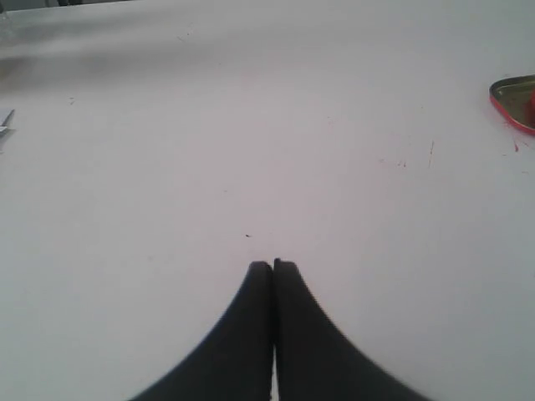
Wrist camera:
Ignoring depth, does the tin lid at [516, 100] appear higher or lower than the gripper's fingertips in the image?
Higher.
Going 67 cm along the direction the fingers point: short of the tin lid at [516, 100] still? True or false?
False.
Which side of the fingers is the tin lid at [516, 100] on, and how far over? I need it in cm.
right: 22.6
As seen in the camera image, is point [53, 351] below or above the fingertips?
Below.
